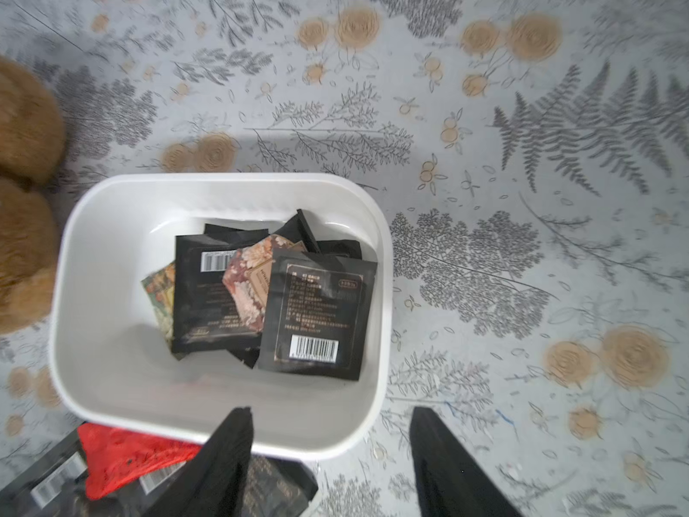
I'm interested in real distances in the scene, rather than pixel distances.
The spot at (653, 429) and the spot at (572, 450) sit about 53 mm from each other.
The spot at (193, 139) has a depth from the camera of 276 mm.
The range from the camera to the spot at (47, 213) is 257 mm.
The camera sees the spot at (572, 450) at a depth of 210 mm.
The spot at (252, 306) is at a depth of 224 mm.
